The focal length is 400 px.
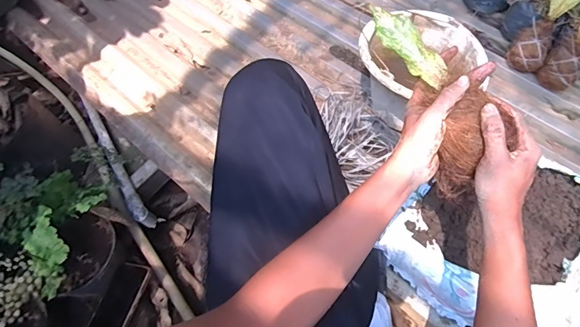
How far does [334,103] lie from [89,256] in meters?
0.551

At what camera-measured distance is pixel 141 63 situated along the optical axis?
3.474ft

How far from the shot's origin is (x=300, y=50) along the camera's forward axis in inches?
39.43

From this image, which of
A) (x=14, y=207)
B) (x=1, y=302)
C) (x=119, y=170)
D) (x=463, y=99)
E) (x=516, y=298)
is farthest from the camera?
(x=119, y=170)

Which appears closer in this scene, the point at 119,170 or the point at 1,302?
the point at 1,302

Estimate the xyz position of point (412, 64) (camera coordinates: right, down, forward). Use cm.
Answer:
(15.3, -12.3, 48.1)

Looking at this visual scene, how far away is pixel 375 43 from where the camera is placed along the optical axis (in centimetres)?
84.0

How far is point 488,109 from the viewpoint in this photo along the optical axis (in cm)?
43.3

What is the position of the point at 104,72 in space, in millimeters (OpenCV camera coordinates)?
(-467, -234, 1047)

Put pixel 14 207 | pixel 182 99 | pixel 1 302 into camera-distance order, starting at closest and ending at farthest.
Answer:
pixel 1 302 < pixel 14 207 < pixel 182 99

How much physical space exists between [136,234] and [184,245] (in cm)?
12.7

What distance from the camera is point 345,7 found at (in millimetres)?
1066

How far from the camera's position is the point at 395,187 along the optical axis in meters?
0.465

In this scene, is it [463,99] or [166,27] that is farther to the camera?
[166,27]

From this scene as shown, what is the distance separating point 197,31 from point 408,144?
78.6 cm

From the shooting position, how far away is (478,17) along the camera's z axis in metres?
0.985

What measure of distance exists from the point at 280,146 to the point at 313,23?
0.644 metres

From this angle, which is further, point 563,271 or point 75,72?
point 75,72

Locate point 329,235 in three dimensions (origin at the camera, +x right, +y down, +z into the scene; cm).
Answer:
(4.6, 7.9, 45.7)

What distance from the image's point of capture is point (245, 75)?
525 millimetres

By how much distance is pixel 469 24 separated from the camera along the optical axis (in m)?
0.971

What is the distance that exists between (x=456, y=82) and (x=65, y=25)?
3.536 feet

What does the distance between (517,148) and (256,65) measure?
0.330m
